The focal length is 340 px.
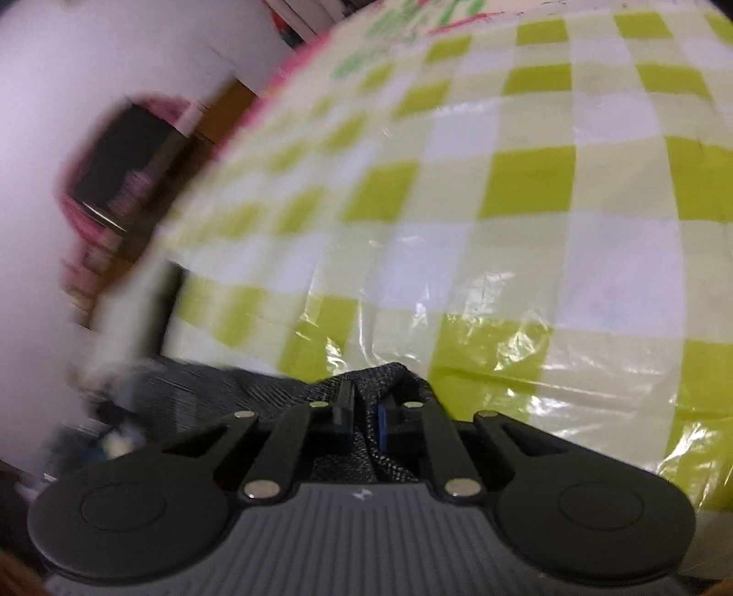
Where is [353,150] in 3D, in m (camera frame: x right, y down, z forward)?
(-0.006, -0.144, 0.294)

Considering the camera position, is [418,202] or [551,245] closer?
[551,245]

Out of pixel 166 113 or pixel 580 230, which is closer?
pixel 580 230

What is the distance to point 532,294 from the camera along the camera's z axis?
0.13m

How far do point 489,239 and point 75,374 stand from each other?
6.138 feet

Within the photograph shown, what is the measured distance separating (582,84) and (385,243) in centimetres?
17.8

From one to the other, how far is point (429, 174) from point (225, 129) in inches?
57.79

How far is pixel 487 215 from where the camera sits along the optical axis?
0.16 m

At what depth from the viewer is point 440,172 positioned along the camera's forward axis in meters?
0.20

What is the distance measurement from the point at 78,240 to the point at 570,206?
1784 mm

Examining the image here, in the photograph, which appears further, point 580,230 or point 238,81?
point 238,81

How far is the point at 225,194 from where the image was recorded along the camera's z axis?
53.3cm

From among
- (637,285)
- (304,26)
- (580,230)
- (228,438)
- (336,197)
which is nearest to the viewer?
(228,438)

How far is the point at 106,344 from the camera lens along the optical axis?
381 millimetres

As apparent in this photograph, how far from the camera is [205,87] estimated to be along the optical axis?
160.9cm

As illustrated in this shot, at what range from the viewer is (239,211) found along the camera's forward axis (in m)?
0.42

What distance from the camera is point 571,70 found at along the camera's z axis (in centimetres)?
16.2

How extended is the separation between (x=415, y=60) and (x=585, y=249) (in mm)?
336

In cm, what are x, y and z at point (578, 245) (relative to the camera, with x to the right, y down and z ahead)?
(9.5, -2.6, 12.3)

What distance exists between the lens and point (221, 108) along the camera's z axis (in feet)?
4.22

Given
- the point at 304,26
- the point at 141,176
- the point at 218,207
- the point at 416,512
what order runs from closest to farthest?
the point at 416,512, the point at 218,207, the point at 141,176, the point at 304,26

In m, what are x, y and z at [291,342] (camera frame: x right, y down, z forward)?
(-0.044, 0.024, 0.218)

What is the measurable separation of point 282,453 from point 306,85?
2.396 feet
